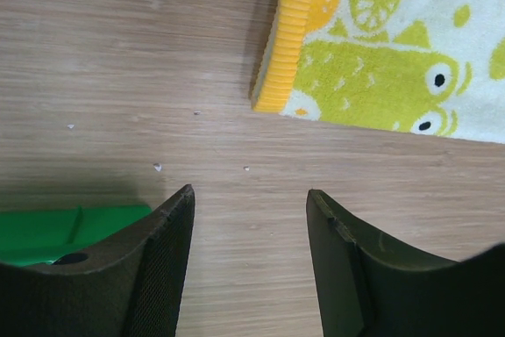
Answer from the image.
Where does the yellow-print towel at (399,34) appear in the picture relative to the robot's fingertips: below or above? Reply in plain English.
The yellow-print towel at (399,34) appears above the robot's fingertips in the picture.

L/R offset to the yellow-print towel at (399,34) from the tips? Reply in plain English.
3.6 in right, approximately.

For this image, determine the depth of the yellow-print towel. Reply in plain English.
Its depth is about 8.6 in.

